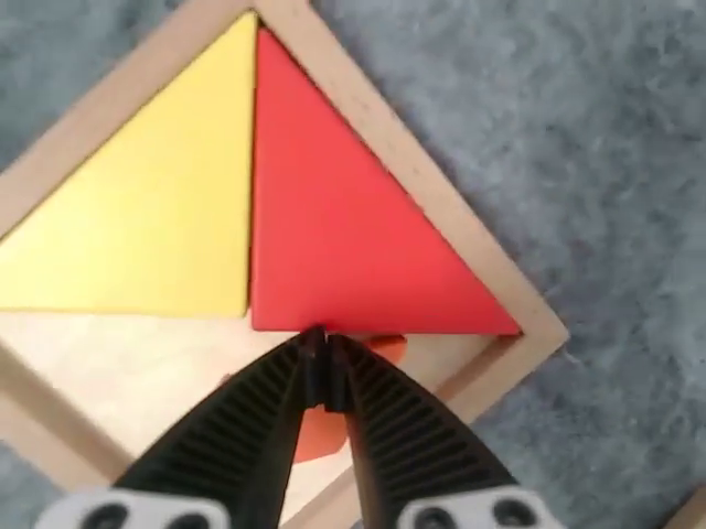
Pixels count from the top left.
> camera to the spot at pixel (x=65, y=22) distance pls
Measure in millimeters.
Around 121 millimeters.
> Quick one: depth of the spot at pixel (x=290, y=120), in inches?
Around 4.6 inches.
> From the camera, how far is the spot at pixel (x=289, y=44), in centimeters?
Around 11.5 centimeters.
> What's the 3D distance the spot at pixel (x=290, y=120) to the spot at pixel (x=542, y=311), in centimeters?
Around 8.2 centimeters.
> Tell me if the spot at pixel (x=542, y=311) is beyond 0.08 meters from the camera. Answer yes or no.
Yes.
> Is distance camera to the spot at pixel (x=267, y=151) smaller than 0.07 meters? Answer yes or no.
No.
